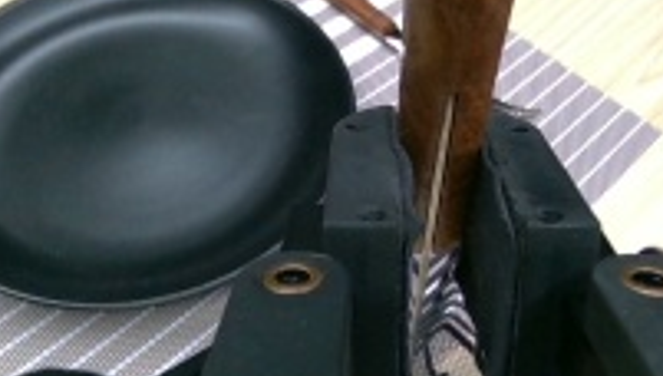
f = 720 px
Find the distance between pixel [608, 87] and the camera. Reply in plain English.
Answer: Pixel [608, 87] has a depth from the camera of 403mm.
Find the distance between pixel [11, 235] and the camera. Reply in plain English.
Answer: Pixel [11, 235] has a depth from the camera of 326mm.
Find the distance between pixel [420, 8] and the camera. Reply in plain English.
Answer: Pixel [420, 8] has a depth from the camera of 78mm.
Find the distance between pixel [404, 173] and the camera. Reply in plain English.
Answer: Pixel [404, 173] has a depth from the camera of 90mm.
